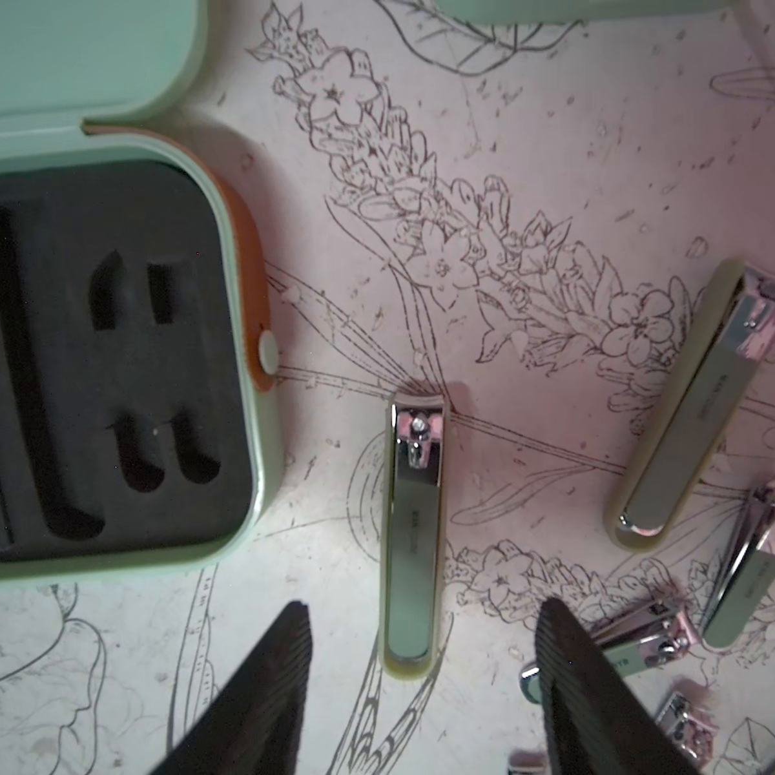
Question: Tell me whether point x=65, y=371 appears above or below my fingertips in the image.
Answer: above

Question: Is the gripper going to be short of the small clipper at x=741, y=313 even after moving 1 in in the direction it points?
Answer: yes

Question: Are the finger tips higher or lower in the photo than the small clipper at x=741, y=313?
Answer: lower

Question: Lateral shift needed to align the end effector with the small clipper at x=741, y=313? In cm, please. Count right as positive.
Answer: 8.5

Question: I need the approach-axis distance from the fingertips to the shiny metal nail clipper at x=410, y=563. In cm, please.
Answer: 3.3

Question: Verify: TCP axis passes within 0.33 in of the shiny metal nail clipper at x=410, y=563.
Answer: no

